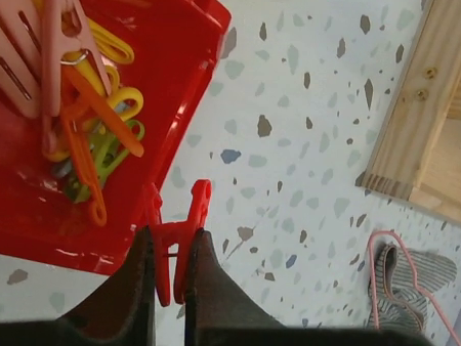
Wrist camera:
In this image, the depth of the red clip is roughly 13 cm.
